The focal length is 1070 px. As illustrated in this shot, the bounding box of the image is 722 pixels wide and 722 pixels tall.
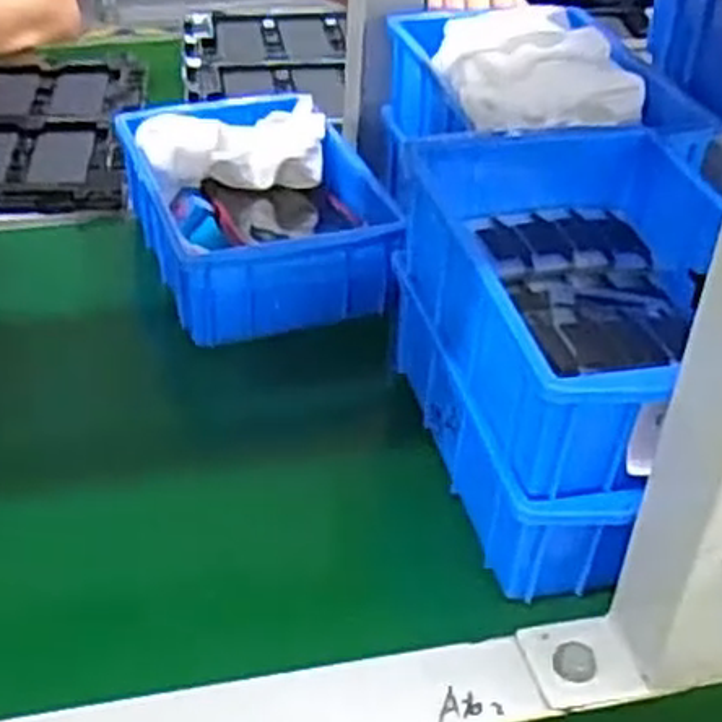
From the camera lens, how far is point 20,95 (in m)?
0.896

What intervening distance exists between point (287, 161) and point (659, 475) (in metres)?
0.374

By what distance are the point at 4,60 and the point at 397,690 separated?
2.445ft

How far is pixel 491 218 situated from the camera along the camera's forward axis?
1.825ft

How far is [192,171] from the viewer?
671 millimetres

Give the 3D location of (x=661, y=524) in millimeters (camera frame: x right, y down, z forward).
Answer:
(113, 62, 406)

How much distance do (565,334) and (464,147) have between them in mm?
123

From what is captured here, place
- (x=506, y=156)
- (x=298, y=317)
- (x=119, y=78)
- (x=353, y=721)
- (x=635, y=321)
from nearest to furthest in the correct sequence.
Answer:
(x=353, y=721), (x=635, y=321), (x=506, y=156), (x=298, y=317), (x=119, y=78)

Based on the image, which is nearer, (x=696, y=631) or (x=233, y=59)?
(x=696, y=631)

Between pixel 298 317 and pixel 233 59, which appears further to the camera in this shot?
pixel 233 59

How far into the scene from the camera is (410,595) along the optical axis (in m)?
0.642

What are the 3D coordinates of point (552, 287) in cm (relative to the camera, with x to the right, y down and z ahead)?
(8.9, -3.4, 51.1)

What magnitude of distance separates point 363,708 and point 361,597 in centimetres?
24.2

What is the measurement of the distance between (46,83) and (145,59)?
100 millimetres

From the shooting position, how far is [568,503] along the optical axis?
42.9cm

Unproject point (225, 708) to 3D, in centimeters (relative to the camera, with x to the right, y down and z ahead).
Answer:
(-5.3, 13.5, 40.7)

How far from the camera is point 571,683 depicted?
0.422 m

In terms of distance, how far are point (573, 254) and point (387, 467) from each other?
0.176 metres

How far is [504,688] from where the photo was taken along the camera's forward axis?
0.422 m

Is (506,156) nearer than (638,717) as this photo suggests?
No

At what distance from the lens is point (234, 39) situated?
39.76 inches

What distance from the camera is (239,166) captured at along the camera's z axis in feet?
2.256

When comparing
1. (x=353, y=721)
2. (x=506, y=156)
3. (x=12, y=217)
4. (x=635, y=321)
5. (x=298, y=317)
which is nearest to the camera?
(x=353, y=721)
